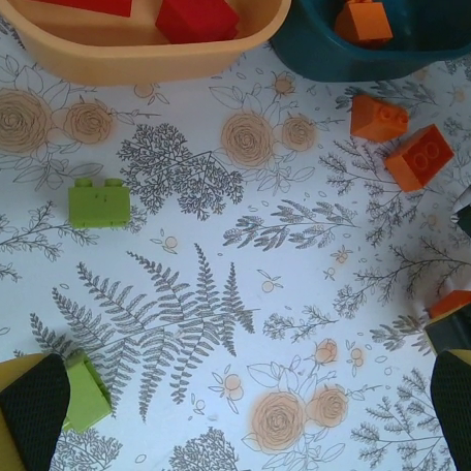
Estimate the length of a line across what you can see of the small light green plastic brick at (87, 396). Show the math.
Physical span ≈ 3.4 cm
Edge pixels: (86, 429), (89, 360)
Apparent span = sqrt((89 - 86)^2 + (429 - 360)^2) = 69 px
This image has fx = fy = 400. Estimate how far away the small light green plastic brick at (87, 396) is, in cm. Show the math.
Distance = focal length * physical span / apparent span = 400 * 3.4 / 69 = 19.7 cm
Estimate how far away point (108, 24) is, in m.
0.257
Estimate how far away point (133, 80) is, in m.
0.242
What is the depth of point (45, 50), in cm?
20.0
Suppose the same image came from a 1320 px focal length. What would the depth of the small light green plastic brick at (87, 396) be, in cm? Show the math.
Distance = focal length * physical span / apparent span = 1320 * 3.4 / 69 = 65.0 cm
